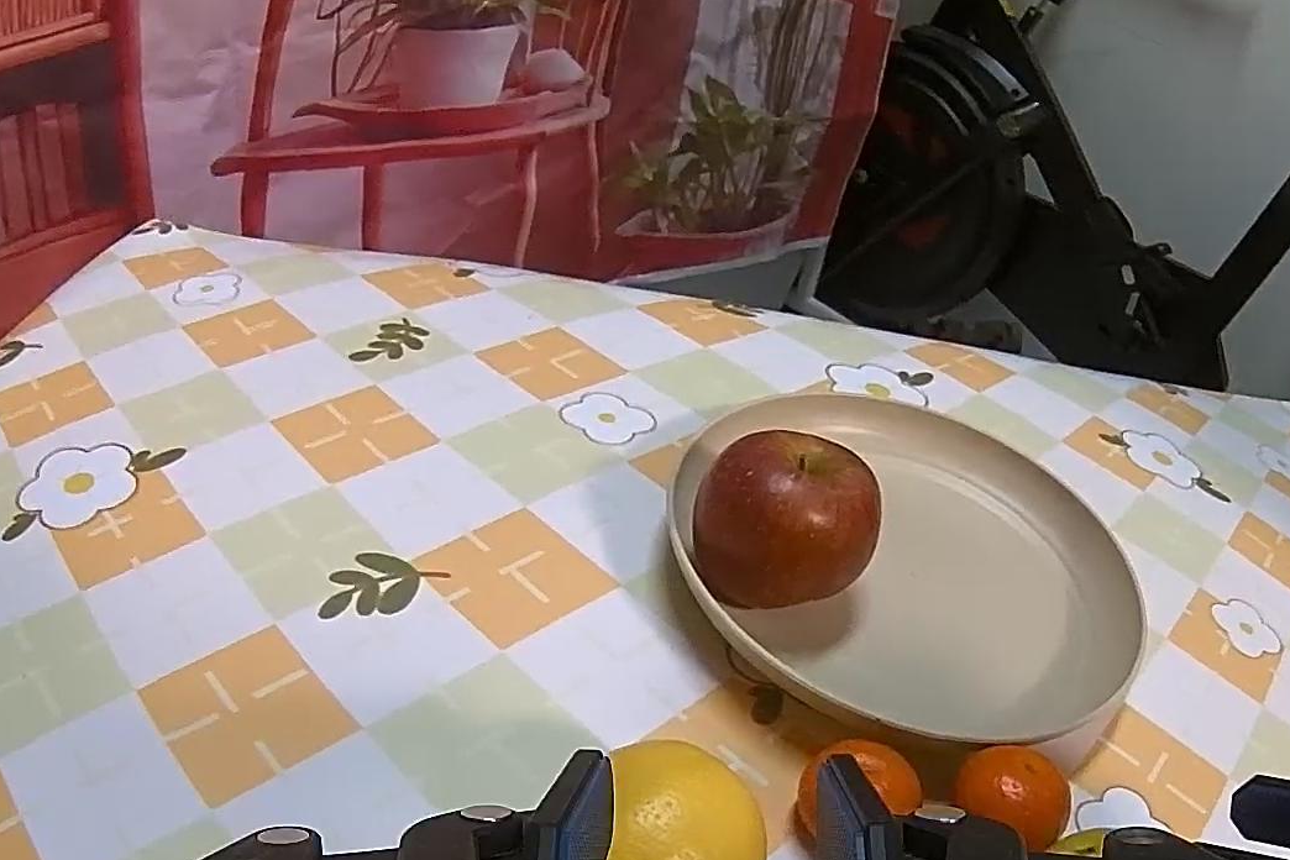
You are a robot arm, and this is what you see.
(1) Suppose the image is mirrored top-to-bottom; is the lemon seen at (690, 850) then positioned lower in it than the red apple?
Solution: no
(2) Assuming x increases rightward, does the beige plate seen at (991, 615) have a smaller x-coordinate than the image's centre pixel?
Solution: no
